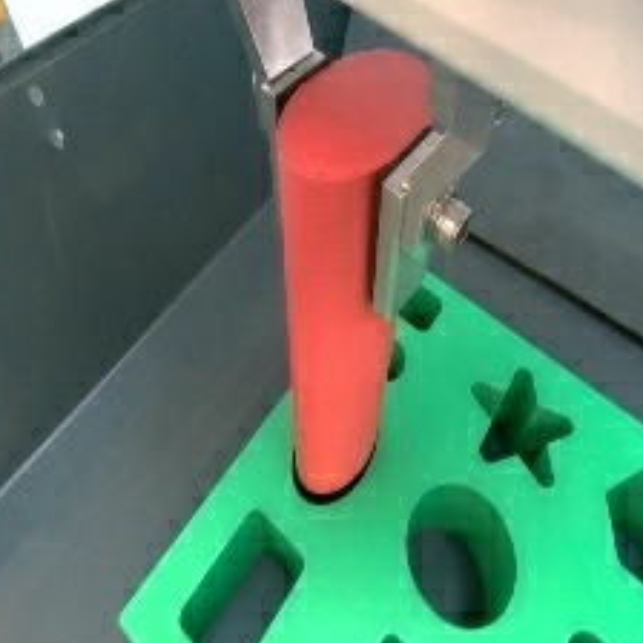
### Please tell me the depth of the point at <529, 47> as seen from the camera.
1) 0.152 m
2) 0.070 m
2

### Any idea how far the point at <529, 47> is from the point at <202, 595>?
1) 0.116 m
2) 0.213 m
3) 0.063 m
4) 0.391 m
2

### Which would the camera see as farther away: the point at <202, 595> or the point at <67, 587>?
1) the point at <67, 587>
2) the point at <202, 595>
1

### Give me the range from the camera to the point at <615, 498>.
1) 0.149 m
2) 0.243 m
2

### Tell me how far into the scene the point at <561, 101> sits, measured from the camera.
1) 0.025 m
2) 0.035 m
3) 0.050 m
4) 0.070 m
4

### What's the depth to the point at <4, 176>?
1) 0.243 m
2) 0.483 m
1

